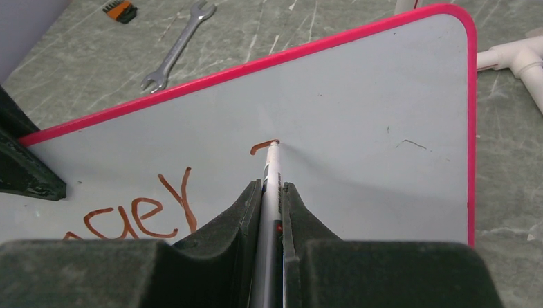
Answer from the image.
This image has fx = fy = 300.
The orange bit holder located at column 117, row 10 sits 623 millimetres from the camera.
The camera sees pixel column 82, row 2 at a depth of 672 millimetres.
The estimated depth of the white marker located at column 270, row 187 from the camera is 140 millimetres.
The camera is separated from the short fresh stroke located at column 263, row 146 by 197 millimetres.
The scene depth at pixel column 74, row 1 is 680 millimetres.
